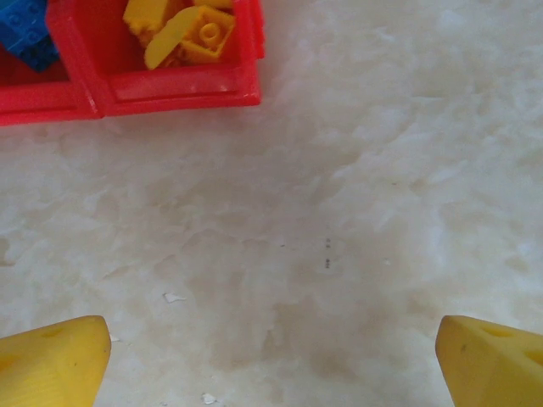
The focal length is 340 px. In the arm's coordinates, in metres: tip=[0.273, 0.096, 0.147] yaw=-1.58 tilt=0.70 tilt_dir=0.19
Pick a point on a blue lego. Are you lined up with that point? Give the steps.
Blue lego: at (25, 37)
Spot straight below the gripper: (306, 306)
Offset right in the picture ≈ -0.208 m
Offset up in the picture ≈ 0.202 m
Picture right, in the arm's axes = (cos(yaw), sin(yaw)) = (cos(-1.58), sin(-1.58)) = (-0.009, -1.000)
Picture up, in the arm's axes = (-sin(yaw), cos(yaw)) = (1.000, -0.009)
Move = offset right * picture right + offset up * picture up = -0.208 * (-0.009, -1.000) + 0.202 * (1.000, -0.009) = (0.204, 0.206) m
Target = tip + move = (0.273, 0.096) + (0.204, 0.206) = (0.477, 0.302) m
Length of the move = sqrt(0.204^2 + 0.206^2) = 0.290 m
Lined up (within 0.02 m)? 0.290 >= 0.02, so no
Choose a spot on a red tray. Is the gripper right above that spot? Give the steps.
Red tray: at (100, 80)
Spot straight below the gripper: (306, 306)
Offset right in the picture ≈ -0.133 m
Offset up in the picture ≈ 0.152 m
Picture right, in the arm's axes = (cos(yaw), sin(yaw)) = (cos(-1.58), sin(-1.58)) = (-0.009, -1.000)
Picture up, in the arm's axes = (-sin(yaw), cos(yaw)) = (1.000, -0.009)
Move = offset right * picture right + offset up * picture up = -0.133 * (-0.009, -1.000) + 0.152 * (1.000, -0.009) = (0.153, 0.132) m
Target = tip + move = (0.273, 0.096) + (0.153, 0.132) = (0.426, 0.228) m
Length of the move = sqrt(0.153^2 + 0.132^2) = 0.202 m
Lined up (within 0.02 m)? 0.202 >= 0.02, so no
